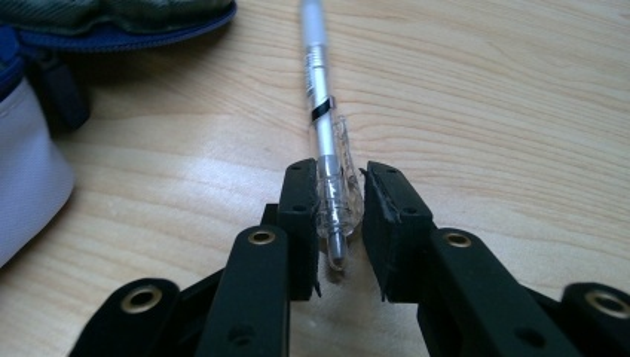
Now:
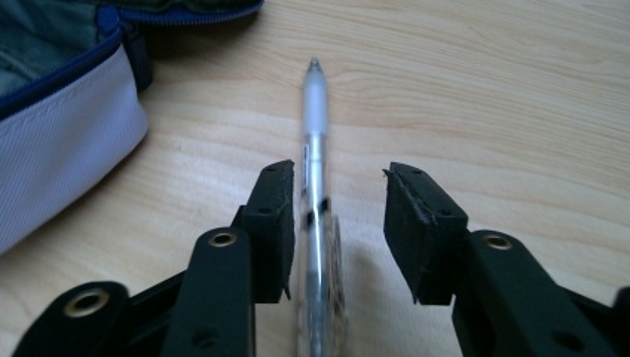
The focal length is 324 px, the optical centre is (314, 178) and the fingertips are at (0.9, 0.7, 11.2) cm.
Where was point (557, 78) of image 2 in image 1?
[598, 110]
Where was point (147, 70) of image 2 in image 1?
[81, 103]
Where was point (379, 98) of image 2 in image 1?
[380, 141]
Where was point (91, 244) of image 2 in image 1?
out of view
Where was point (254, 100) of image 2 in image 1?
[222, 144]
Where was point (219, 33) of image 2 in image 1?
[179, 50]
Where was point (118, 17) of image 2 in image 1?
[17, 42]
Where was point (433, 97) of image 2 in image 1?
[447, 138]
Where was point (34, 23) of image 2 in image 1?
out of view
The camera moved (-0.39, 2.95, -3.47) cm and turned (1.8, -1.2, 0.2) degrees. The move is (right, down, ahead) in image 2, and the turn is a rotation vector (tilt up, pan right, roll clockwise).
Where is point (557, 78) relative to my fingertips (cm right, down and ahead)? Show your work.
In image 1: (598, 110)
Lens distortion: small
With the camera's turn undone = (598, 110) rotated by (-1.8, 1.2, -0.2) degrees = (608, 118)
Disparity in x = 608 − 557 = 51 px
Pixels from centre = 608 − 314 = 294 px
Depth = (focal length × move right − pixels from centre × move ahead) / disparity = (324 × (-0.39) − 294 × (-3.47)) / 51 = (-126.36 − (-1020.18)) / 51 = 893.82 / 51 = 17.5 cm
Right of the camera ≈ 13.3 cm
Down from the camera ≈ -5.5 cm
From the fingertips = (right, down, depth) − fingertips = (13.3, -5.5, 17.5) − (0.9, 0.7, 11.2) = (12.4, -6.2, 6.3) cm
If I closed now, would that point be between the fingertips? no
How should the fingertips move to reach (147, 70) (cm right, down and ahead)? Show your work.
In image 1: (81, 103)
Lens distortion: small
With the camera's turn undone = (81, 103) rotated by (-1.8, 1.2, -0.2) degrees = (92, 115)
Disparity in x = 92 − 147 = -55 px
Pixels from centre = 92 − 314 = -222 px
Depth = (focal length × move right − pixels from centre × move ahead) / disparity = (324 × (-0.39) − (-222) × (-3.47)) / (-55) = (-126.36 − 770.34) / (-55) = -896.7 / (-55) = 16.3 cm
Right of the camera = (x − centre x) × depth / focal length = (147 − 314) × 16.3 / 324 = -8.4 cm
Down from the camera = (y − centre y) × depth / focal length = (70 − 178) × 16.3 / 324 = -5.4 cm
From the fingertips = (right, down, depth) − fingertips = (-8.4, -5.4, 16.3) − (0.9, 0.7, 11.2) = (-9.3, -6.1, 5.1) cm
If I closed now, would that point be between the fingertips? no
